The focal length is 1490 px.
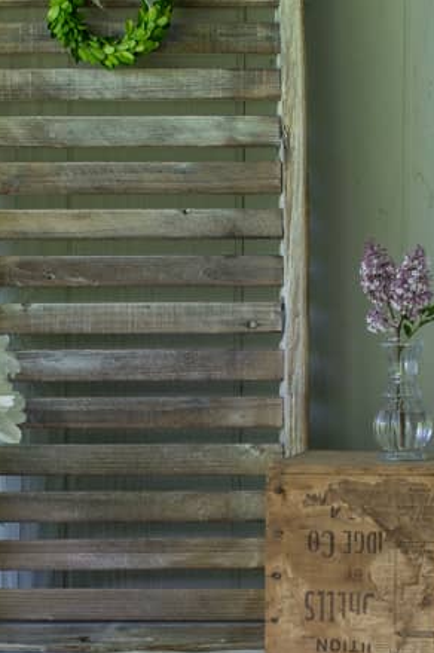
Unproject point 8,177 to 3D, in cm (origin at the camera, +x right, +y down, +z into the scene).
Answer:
(-26, -19, 189)

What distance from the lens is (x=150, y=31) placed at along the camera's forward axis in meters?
1.88

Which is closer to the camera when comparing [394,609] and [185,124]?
[394,609]

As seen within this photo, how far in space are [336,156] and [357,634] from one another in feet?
2.23

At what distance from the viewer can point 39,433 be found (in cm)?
193

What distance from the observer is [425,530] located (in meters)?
1.57

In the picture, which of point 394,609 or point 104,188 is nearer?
point 394,609

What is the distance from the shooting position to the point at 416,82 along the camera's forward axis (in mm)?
1985

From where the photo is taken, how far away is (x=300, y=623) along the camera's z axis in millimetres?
1587

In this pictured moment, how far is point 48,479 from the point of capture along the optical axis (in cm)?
193

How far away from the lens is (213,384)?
194cm

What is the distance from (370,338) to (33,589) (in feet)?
1.79

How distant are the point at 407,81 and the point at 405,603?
29.1 inches

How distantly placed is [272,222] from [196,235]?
10 centimetres

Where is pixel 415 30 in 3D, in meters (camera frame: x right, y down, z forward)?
(0.26, -0.38, 1.99)

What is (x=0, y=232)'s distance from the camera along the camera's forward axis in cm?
188

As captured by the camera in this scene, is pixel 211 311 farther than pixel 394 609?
Yes

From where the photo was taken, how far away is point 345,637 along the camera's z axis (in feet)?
5.17

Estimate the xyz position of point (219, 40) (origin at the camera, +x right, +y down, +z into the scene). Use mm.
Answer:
(2, -358, 1919)

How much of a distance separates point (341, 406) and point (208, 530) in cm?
24

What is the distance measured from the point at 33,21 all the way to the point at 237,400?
0.55 meters
